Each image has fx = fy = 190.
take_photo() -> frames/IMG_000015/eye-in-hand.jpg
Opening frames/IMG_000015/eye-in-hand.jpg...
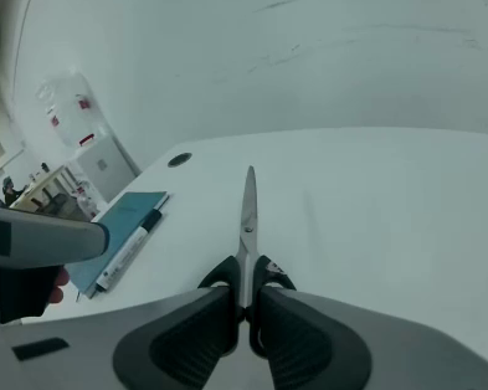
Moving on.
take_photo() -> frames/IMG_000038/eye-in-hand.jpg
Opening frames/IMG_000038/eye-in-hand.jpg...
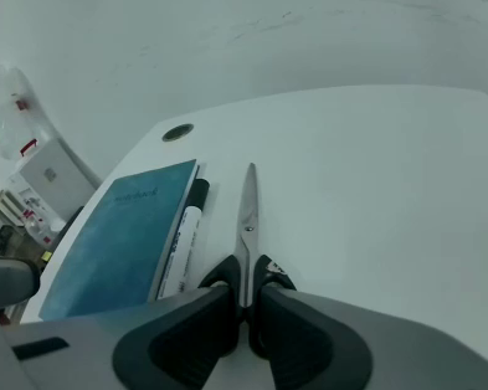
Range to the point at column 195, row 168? 22.9 centimetres
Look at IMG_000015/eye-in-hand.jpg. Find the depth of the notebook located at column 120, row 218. 31.1 centimetres
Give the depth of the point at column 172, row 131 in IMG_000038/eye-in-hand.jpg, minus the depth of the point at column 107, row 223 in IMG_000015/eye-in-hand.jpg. 6.3 centimetres
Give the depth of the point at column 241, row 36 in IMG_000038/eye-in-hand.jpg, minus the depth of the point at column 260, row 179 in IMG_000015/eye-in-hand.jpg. 14.9 centimetres
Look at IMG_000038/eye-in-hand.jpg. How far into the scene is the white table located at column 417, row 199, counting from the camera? 13.3 centimetres
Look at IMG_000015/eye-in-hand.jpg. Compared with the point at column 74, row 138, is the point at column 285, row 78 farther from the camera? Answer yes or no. No
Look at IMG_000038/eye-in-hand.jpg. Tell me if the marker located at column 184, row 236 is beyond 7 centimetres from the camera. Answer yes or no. Yes
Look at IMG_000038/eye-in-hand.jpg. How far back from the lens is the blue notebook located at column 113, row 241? 16.6 centimetres
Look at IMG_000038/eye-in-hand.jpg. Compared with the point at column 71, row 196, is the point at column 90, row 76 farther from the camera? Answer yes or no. No
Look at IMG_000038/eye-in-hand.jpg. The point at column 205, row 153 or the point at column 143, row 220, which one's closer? The point at column 143, row 220
